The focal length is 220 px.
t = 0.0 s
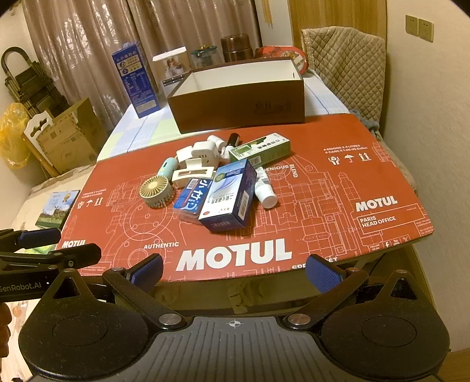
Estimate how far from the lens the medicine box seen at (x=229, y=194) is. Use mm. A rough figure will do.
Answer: 332 millimetres
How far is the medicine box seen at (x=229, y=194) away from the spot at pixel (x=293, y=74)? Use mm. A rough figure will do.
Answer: 526 millimetres
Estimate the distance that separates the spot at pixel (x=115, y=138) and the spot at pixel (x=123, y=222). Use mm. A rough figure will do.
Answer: 416 millimetres
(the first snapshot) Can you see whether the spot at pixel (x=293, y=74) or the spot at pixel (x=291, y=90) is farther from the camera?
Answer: the spot at pixel (x=293, y=74)
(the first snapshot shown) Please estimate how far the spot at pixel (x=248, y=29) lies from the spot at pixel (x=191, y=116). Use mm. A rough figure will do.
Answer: 1330 millimetres
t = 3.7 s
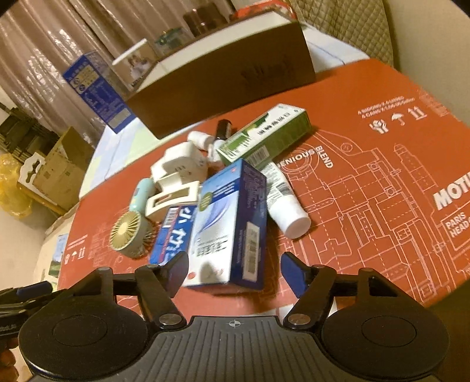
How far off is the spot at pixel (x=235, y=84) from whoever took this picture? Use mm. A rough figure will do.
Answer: 338 millimetres
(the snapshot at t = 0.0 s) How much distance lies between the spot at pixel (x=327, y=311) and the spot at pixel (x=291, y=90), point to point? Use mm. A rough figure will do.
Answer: 500 millimetres
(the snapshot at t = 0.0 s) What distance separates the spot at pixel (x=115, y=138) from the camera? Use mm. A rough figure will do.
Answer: 671 millimetres
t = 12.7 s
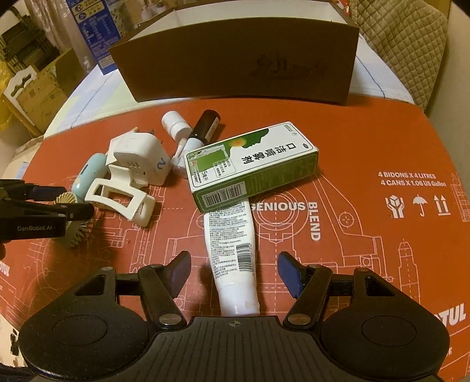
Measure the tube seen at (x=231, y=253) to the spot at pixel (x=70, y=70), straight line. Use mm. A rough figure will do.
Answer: 1343 millimetres
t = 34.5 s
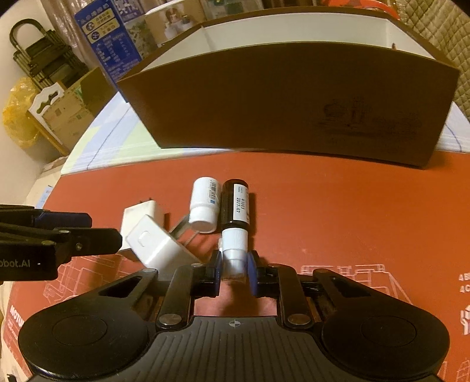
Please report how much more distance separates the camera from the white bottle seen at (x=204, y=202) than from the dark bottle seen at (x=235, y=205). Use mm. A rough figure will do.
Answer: 26 millimetres
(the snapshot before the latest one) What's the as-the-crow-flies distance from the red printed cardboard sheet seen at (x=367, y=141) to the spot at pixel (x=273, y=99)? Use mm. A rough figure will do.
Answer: 140 millimetres
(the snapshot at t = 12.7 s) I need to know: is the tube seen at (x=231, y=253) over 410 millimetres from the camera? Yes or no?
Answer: no
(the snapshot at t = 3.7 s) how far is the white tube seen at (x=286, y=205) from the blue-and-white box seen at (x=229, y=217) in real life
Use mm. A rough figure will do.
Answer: 55 millimetres
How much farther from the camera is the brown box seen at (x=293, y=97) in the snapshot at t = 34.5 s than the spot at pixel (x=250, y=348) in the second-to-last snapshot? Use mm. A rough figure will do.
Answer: 118 millimetres
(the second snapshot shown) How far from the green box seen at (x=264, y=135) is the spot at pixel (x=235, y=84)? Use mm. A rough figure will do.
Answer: 159 millimetres
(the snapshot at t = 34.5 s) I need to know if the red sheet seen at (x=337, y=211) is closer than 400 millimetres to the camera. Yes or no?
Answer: yes
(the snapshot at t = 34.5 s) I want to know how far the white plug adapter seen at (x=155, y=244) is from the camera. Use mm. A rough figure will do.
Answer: 138 millimetres
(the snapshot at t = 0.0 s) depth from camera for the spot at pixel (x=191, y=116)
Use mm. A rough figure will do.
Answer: 535 millimetres
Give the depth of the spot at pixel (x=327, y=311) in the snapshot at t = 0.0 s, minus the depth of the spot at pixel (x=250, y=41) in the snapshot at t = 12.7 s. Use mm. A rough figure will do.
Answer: -146 millimetres
